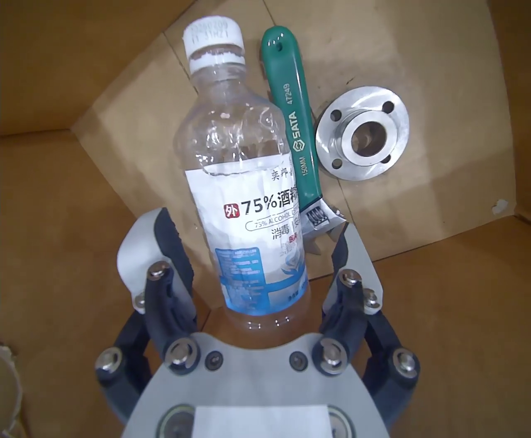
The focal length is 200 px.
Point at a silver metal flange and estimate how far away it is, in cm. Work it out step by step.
Position in the image: (362, 136)
Endpoints: (316, 133), (408, 133)
Span in the image = 408 - 316 = 92 px
Real span ≈ 6.4 cm
Distance from the camera = focal length * real span / span in the image = 200 * 6.4 / 92 = 13.9 cm
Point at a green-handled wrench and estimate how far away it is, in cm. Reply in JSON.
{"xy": [281, 55], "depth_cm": 12.2}
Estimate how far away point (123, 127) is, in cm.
16.7
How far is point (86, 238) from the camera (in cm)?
16.0
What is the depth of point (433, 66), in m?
0.119
